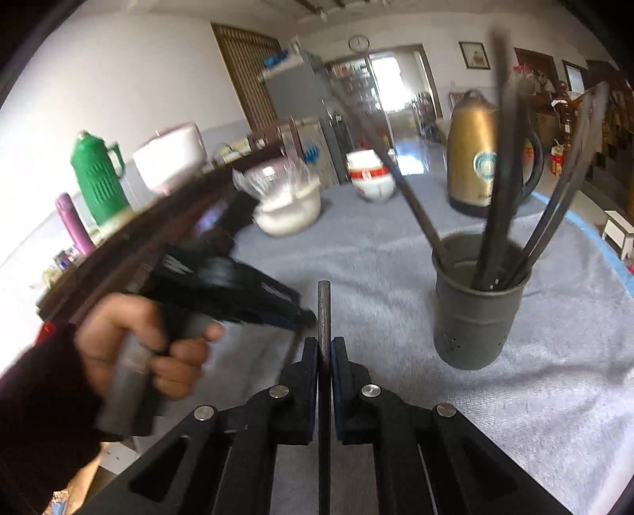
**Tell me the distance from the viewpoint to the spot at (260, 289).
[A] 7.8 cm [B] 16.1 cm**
B

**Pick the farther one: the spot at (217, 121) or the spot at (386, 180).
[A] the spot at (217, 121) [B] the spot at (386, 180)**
A

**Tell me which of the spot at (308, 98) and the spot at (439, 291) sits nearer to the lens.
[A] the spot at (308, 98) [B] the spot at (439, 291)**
B

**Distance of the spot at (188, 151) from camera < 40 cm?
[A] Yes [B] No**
B

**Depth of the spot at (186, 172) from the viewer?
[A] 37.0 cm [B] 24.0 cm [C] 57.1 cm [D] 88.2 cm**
C

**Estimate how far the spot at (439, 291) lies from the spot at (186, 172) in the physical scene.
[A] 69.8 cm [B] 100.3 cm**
A

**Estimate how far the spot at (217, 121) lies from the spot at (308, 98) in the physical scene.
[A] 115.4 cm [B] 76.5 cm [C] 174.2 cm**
A

